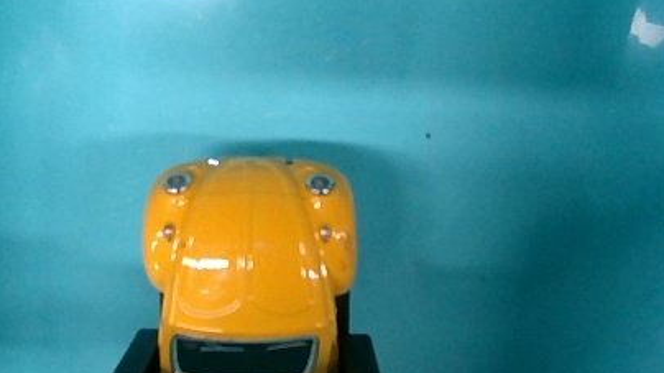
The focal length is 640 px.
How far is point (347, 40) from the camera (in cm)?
17.3
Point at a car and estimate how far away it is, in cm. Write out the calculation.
Pixel: (249, 248)
Opposite edges: (160, 347), (337, 347)
Size in pixels = 337 - 160 = 177 px
True size ≈ 3.6 cm
Depth = focal length · true size / size in pixels = 640 · 3.6 / 177 = 13.0 cm
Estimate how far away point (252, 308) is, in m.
0.129
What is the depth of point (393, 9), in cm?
17.0
